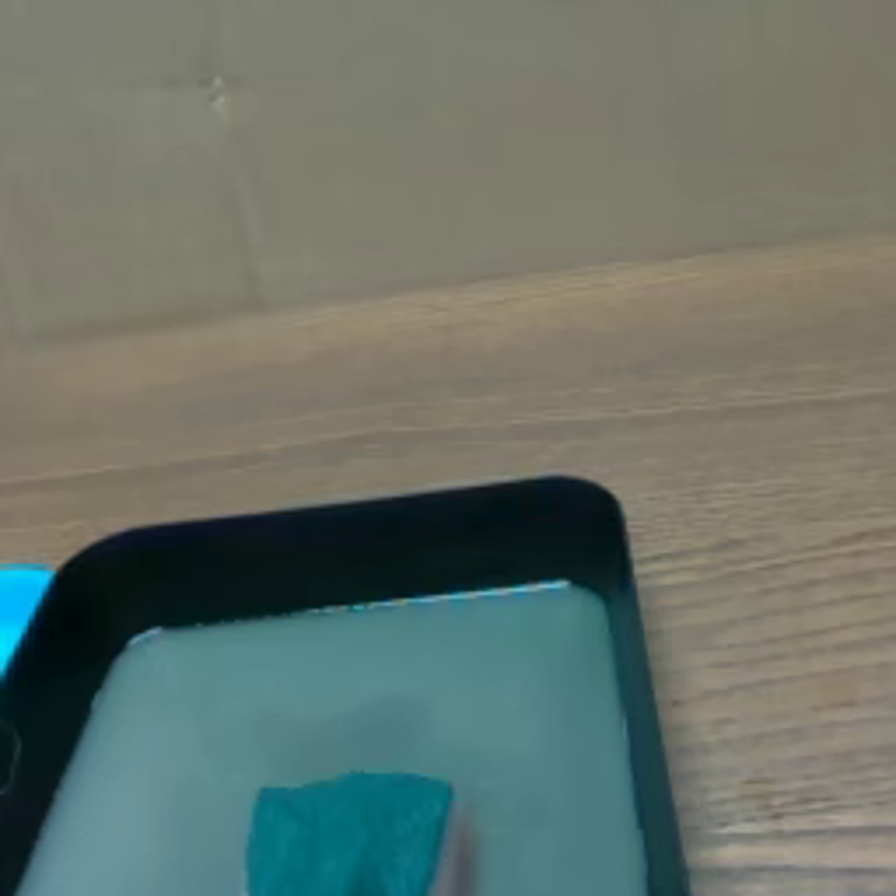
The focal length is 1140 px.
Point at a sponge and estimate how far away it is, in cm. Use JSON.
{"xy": [348, 855], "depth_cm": 26.5}
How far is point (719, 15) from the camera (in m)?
0.58
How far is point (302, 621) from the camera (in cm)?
38.9
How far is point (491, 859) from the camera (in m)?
0.29
